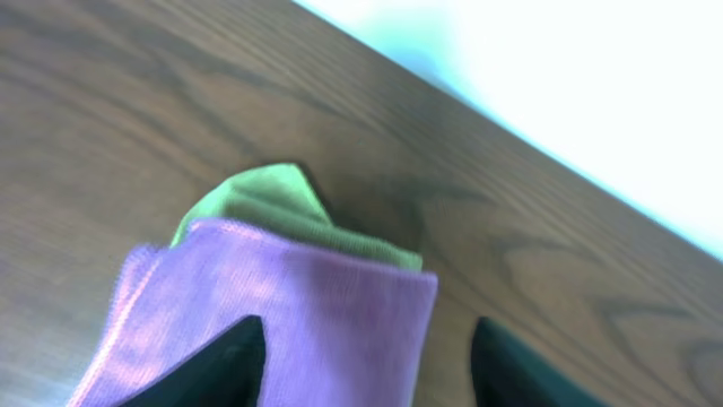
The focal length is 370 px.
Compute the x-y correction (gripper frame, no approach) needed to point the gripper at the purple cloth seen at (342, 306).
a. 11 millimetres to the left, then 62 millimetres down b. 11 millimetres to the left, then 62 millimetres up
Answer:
a
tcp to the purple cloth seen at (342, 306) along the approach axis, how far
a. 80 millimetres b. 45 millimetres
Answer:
a
